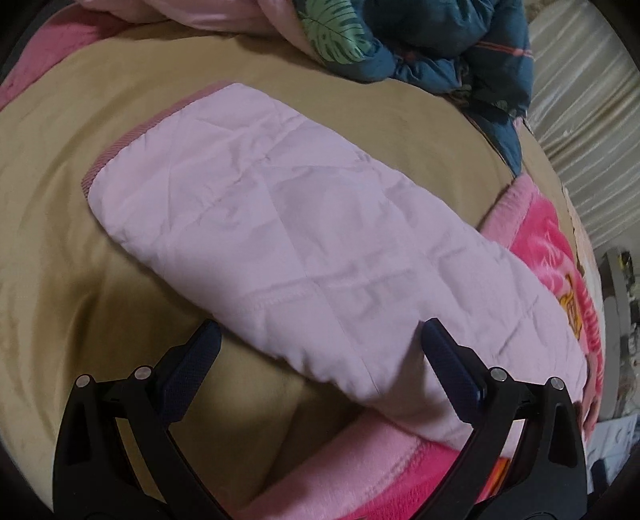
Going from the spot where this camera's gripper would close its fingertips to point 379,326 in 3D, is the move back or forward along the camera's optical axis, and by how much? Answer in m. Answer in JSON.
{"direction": "back", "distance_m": 0.032}

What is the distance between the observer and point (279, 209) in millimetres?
114

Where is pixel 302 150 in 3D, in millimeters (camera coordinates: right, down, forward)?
(-11, -64, 142)

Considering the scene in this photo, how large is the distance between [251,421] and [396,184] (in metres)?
0.17

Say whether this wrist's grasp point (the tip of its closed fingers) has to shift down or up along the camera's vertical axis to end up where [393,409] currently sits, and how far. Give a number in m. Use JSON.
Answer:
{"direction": "down", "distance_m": 0.037}

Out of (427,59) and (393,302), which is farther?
(427,59)

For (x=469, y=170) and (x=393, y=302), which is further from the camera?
(x=469, y=170)

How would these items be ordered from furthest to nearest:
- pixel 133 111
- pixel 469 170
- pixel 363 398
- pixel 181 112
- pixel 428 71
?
pixel 428 71, pixel 469 170, pixel 133 111, pixel 181 112, pixel 363 398

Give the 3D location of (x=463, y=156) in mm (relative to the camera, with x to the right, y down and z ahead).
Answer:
(203, -139, 287)

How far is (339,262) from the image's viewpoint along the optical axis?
0.11 metres

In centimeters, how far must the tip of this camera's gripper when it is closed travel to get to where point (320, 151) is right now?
10.2

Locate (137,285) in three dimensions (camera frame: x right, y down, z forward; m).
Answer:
(-0.097, 0.017, 0.105)

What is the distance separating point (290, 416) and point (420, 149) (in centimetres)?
27.9

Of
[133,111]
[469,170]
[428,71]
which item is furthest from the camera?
[428,71]

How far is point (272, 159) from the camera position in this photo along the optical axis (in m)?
0.13

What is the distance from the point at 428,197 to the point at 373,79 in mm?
223

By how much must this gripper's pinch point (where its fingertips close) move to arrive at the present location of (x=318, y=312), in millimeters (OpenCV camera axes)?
(0, -12, -37)

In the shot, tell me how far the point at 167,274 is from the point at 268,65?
0.26m

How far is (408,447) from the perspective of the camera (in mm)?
96

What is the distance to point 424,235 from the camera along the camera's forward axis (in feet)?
0.47

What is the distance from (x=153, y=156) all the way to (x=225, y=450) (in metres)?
0.15

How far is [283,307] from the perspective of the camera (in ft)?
0.30

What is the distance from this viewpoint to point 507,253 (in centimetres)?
18.0

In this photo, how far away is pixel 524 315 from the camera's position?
0.14m

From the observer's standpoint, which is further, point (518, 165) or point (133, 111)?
point (518, 165)

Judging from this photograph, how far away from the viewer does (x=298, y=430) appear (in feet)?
0.33
